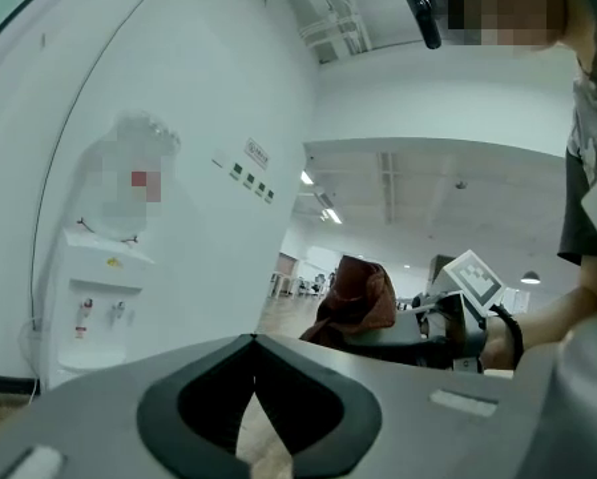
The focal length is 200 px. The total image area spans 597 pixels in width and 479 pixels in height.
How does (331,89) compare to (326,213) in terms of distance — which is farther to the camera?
(326,213)

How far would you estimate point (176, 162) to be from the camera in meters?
0.808

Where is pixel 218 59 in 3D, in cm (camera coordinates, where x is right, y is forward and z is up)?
(-40.0, 85.6, 104.6)

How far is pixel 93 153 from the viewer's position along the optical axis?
47.5cm

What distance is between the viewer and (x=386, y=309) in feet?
0.597

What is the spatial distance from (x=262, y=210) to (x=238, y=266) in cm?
45.2

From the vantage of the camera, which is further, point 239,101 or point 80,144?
point 239,101

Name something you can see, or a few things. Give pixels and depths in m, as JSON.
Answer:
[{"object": "cloth", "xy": [354, 300], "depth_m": 0.202}]

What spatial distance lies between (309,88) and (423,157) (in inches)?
99.21

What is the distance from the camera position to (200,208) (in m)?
0.985

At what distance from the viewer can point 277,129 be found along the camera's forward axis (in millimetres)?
1444

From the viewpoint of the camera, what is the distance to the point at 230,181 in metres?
1.143

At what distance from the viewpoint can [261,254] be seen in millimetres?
1562

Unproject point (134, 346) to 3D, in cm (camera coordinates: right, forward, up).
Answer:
(-81.5, 74.5, -57.3)

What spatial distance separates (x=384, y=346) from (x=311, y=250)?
5.517m

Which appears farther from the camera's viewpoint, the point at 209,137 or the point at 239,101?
the point at 239,101

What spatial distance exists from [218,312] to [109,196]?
105.8 cm

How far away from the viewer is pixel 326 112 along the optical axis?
1.822 metres
